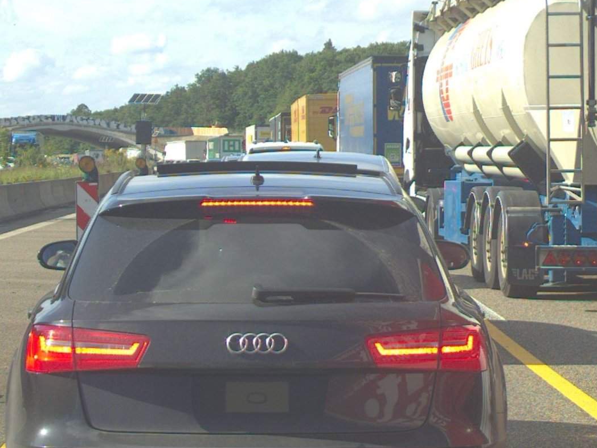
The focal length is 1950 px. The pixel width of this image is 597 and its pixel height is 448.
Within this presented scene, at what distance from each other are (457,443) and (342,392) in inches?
18.5

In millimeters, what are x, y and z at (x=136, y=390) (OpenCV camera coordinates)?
(-540, 551, 6516)

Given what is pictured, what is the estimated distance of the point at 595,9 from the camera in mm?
18676

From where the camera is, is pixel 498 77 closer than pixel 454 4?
Yes

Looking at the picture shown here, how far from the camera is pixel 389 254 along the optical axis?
6.60 metres

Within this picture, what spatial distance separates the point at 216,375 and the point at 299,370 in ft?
0.91

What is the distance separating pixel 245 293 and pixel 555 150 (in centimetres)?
1435

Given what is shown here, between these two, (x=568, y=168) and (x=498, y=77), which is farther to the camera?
(x=498, y=77)

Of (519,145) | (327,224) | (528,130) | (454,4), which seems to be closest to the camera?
(327,224)

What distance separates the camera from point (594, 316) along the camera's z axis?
18909 mm

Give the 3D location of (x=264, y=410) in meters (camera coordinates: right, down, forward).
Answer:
(-0.11, 0.62, 6.50)

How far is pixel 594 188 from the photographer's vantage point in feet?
62.3

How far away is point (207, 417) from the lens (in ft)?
21.4

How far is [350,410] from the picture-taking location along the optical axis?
6.34m

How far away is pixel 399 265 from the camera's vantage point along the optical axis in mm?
6773

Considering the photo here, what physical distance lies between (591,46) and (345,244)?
487 inches

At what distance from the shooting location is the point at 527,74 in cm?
2024

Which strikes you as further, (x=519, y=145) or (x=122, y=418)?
(x=519, y=145)

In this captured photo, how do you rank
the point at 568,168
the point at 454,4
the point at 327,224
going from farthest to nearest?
the point at 454,4 → the point at 568,168 → the point at 327,224

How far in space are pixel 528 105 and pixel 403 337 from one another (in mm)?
14484

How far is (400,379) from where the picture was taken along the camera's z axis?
6528 mm

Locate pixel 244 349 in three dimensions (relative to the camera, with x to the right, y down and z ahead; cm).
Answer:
(-18, 41, 649)

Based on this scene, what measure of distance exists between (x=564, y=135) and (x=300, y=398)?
12877mm
